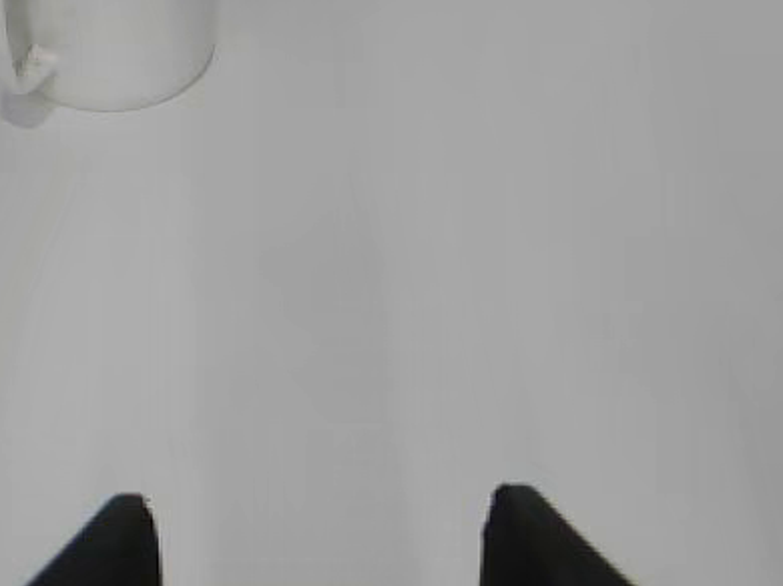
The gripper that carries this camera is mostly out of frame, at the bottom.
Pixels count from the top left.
How far the fingers are from the white mug seen at (103, 9), in cm? Digits only.
31.5
